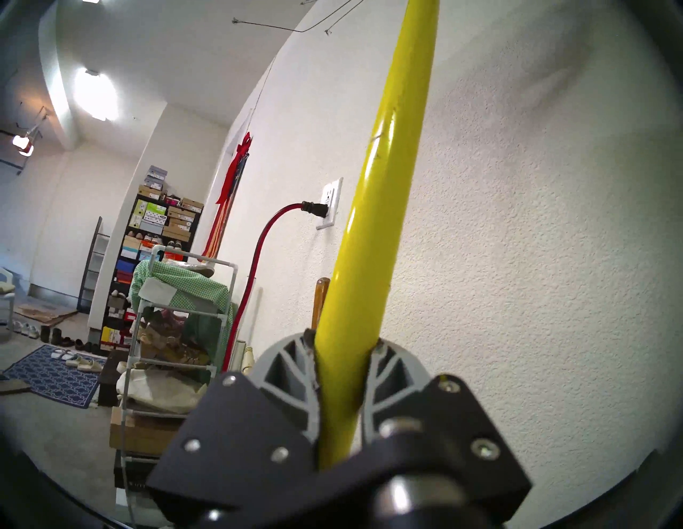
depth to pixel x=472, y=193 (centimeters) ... 31.2
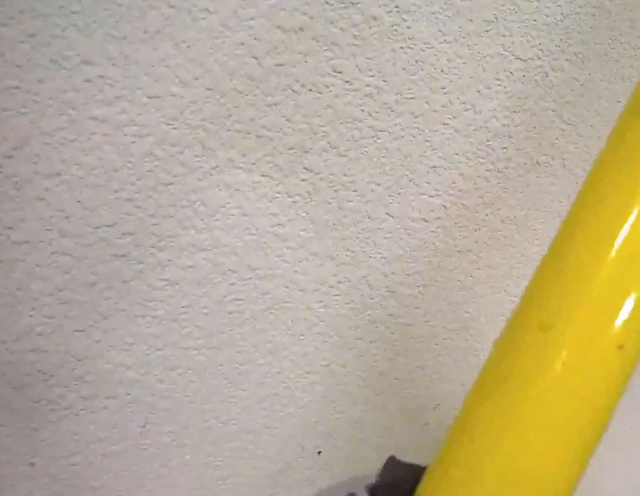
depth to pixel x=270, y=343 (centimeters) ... 34.1
